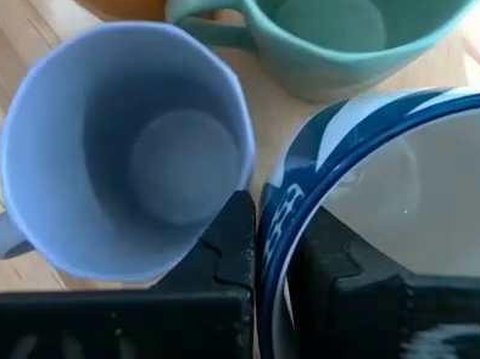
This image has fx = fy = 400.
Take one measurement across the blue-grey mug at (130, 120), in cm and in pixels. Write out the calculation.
True size ~ 8.7 cm
Opposite edges: (106, 279), (146, 22)
Size in pixels = sqrt((146 - 106)**2 + (279 - 22)**2) = 260 px
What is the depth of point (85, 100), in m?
0.17
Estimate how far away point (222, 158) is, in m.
0.22
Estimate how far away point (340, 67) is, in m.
0.13
